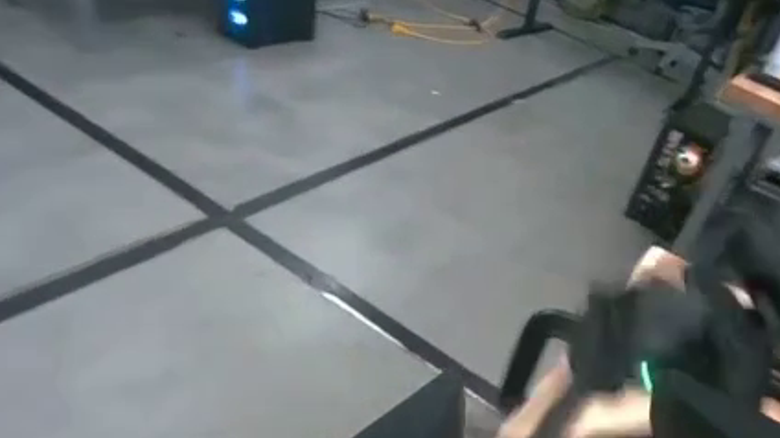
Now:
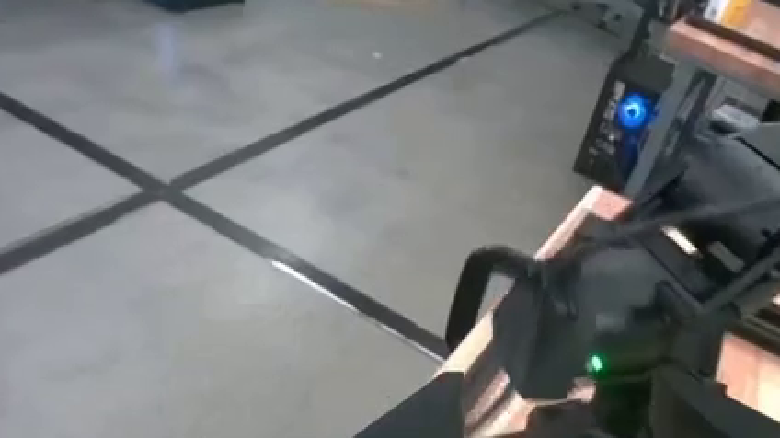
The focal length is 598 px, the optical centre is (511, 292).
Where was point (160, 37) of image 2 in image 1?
[235, 71]
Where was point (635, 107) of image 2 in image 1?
[689, 156]
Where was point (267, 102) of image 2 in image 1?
[329, 135]
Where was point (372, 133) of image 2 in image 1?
[427, 170]
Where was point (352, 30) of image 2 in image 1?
[413, 69]
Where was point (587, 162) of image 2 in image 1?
[639, 208]
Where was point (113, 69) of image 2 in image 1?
[189, 99]
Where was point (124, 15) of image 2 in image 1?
[202, 49]
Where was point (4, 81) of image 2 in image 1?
[92, 109]
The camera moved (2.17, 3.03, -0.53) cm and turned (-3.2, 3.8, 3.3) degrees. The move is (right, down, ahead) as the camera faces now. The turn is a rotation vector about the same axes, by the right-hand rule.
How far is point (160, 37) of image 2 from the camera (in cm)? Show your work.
Match in image 1: (235, 71)
Lens distortion: small
Without the rotation = (235, 71) rotated by (3.2, -3.8, -3.3) degrees = (164, 42)
Disparity in y = 42 - 37 = 5 px, too small to triangulate
Estimated depth ≈ 271.2 cm
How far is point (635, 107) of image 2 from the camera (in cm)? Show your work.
Match in image 1: (689, 156)
Lens distortion: small
Without the rotation = (689, 156) rotated by (3.2, -3.8, -3.3) degrees = (640, 114)
Disparity in y = 114 - 107 = 7 px, too small to triangulate
Estimated depth ≈ 236.3 cm
